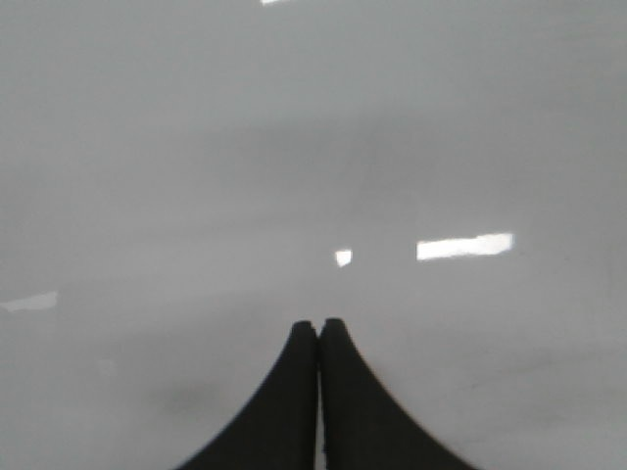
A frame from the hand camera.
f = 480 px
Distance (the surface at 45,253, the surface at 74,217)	20 millimetres
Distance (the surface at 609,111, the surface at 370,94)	86 millimetres
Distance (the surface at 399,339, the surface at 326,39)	121 millimetres
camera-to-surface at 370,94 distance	186 millimetres
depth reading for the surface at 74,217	203 millimetres
